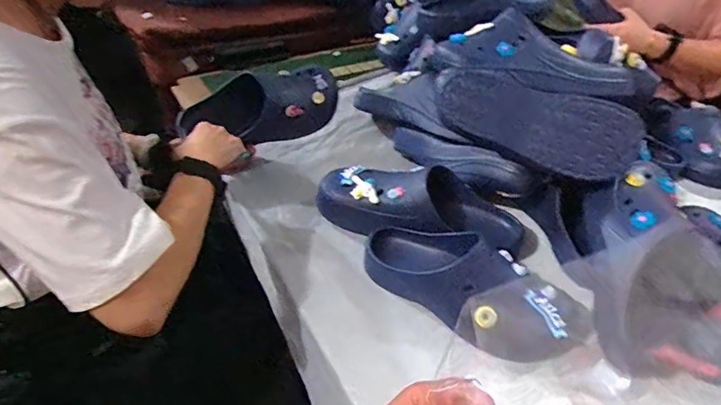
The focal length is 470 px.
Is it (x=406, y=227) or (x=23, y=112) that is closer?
(x=23, y=112)

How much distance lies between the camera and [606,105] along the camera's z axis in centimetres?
64.7

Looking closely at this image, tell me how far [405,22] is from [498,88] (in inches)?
19.97

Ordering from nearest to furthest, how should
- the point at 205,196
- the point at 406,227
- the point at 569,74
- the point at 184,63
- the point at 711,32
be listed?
the point at 205,196, the point at 406,227, the point at 569,74, the point at 184,63, the point at 711,32

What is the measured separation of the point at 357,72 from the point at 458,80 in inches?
19.89

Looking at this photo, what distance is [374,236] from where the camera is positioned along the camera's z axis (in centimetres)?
67.8

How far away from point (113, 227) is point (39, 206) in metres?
0.062

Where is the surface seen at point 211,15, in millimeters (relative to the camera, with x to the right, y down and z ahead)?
(-328, -411, 1036)

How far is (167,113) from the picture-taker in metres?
1.118

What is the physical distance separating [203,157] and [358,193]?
0.228 m

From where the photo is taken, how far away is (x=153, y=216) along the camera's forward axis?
47.7 centimetres

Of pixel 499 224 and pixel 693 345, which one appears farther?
pixel 499 224

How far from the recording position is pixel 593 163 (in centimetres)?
64.5

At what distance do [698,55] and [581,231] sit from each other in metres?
0.816

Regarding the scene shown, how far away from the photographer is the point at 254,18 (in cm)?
108.8

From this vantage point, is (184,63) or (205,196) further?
(184,63)

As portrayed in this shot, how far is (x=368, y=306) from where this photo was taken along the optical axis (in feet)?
2.043

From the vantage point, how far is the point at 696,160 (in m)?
0.857

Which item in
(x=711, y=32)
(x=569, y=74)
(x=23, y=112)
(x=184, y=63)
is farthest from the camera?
(x=711, y=32)

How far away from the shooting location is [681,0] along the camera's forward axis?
1177 millimetres

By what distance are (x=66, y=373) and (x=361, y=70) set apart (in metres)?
0.827

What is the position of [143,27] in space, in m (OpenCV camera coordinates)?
(-0.461, -0.372, 1.002)

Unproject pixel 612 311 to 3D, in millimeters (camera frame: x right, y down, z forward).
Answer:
(324, 141, 606)
